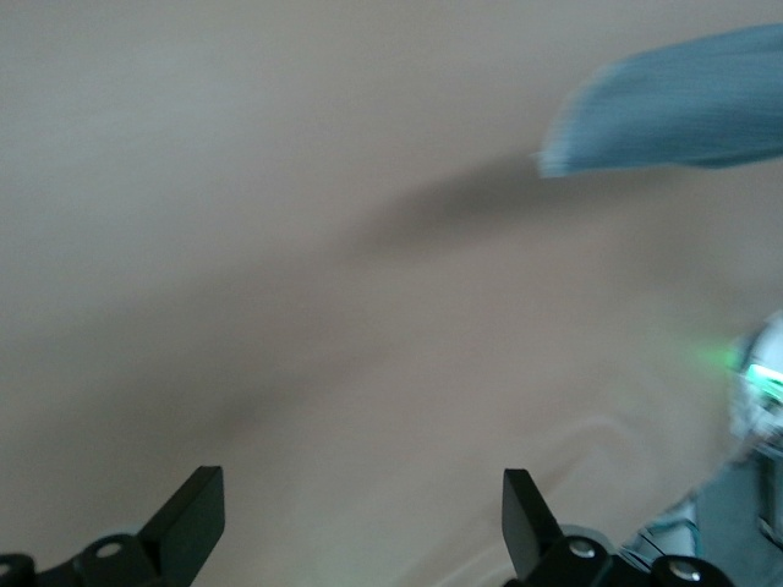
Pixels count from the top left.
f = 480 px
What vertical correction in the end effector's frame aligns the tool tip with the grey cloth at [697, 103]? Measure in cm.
up: 14.4 cm
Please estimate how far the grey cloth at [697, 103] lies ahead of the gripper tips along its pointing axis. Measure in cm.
5.4 cm
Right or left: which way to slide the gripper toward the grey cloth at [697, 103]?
right
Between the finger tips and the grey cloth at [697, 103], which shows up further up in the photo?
the grey cloth at [697, 103]
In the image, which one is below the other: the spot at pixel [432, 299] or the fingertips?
the fingertips
